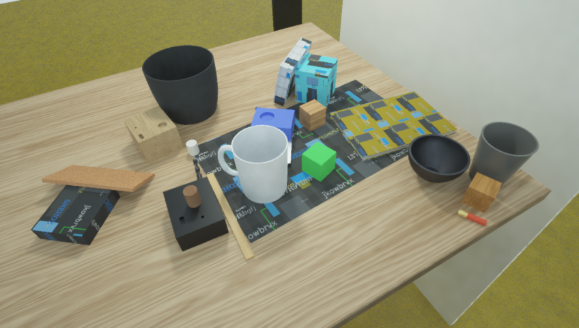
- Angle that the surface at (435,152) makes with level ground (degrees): 56
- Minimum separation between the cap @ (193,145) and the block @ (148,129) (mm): 19
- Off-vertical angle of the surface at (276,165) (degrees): 1
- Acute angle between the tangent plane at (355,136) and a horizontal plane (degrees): 0
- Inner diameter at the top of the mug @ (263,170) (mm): 88
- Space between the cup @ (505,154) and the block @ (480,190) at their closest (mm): 9
